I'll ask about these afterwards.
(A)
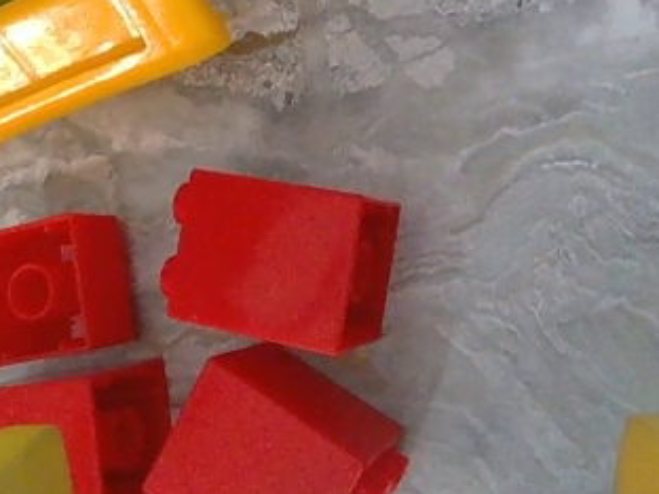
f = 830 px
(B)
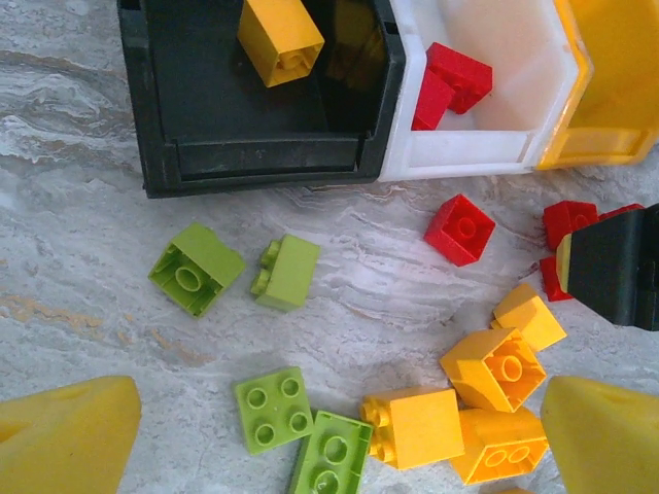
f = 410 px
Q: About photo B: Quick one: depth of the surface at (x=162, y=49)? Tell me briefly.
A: The surface at (x=162, y=49) is at a depth of 23 cm.
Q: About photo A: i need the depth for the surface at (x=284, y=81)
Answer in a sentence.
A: The surface at (x=284, y=81) lies at roughly 20 cm from the camera.
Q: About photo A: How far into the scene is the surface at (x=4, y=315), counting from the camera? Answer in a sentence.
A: The range from the camera to the surface at (x=4, y=315) is 20 cm.
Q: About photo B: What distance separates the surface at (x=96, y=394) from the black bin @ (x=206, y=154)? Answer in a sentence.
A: From the surface at (x=96, y=394) to the black bin @ (x=206, y=154) it is 13 cm.
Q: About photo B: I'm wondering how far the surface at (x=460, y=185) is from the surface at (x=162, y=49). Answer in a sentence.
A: The estimated distance from the surface at (x=460, y=185) to the surface at (x=162, y=49) is 21 cm.
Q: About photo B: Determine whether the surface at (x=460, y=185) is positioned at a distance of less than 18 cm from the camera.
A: no
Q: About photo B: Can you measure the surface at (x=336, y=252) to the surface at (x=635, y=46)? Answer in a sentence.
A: From the surface at (x=336, y=252) to the surface at (x=635, y=46) it is 29 cm.
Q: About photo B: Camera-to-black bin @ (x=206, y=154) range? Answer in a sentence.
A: In camera coordinates, the black bin @ (x=206, y=154) has a depth of 18 cm.
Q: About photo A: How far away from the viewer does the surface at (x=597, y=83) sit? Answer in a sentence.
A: The distance between the lens and the surface at (x=597, y=83) is 18 cm.
